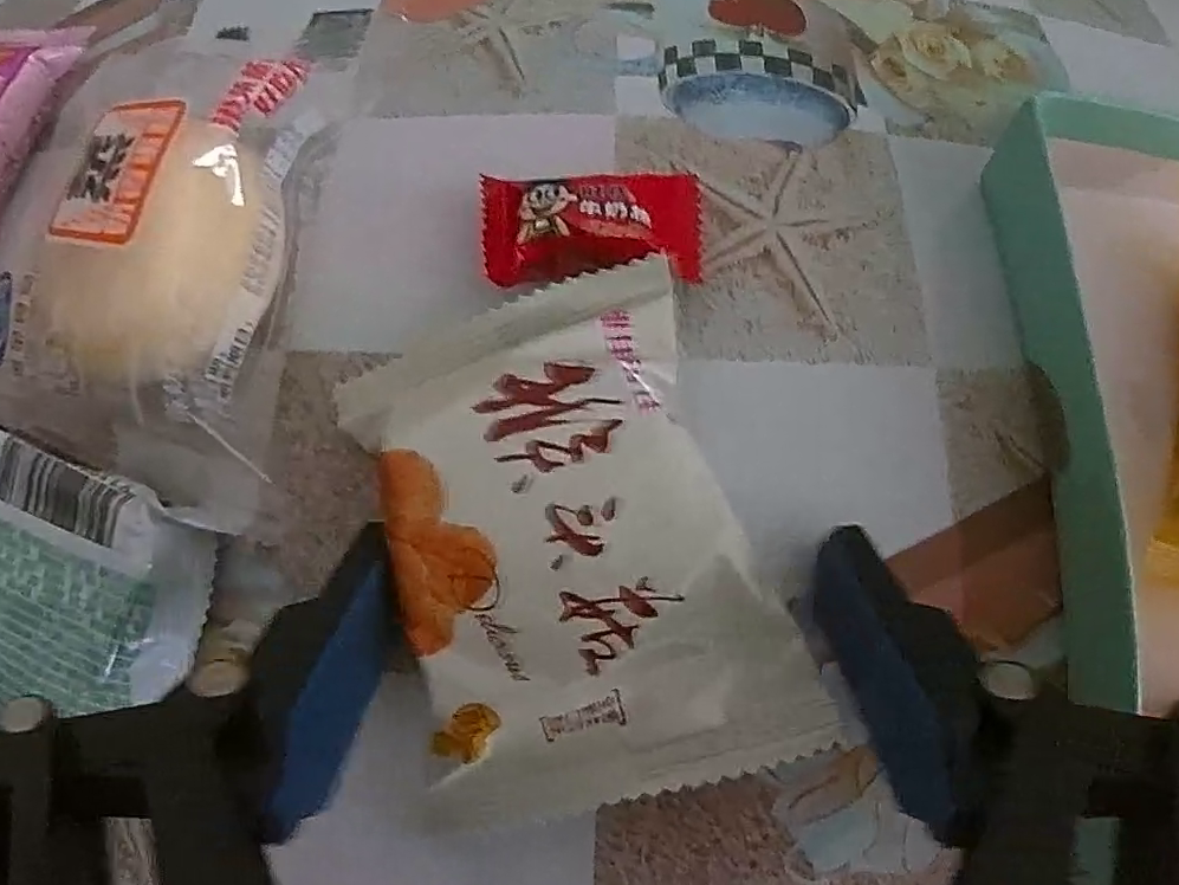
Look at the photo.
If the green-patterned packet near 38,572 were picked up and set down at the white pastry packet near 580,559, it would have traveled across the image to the right.
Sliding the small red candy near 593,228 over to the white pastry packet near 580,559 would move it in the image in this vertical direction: down.
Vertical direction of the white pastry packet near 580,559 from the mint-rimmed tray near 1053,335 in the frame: down
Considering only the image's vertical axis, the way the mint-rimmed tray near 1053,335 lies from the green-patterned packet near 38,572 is up.
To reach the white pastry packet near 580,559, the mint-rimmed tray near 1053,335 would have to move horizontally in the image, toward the left.
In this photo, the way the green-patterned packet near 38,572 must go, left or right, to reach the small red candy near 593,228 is right.
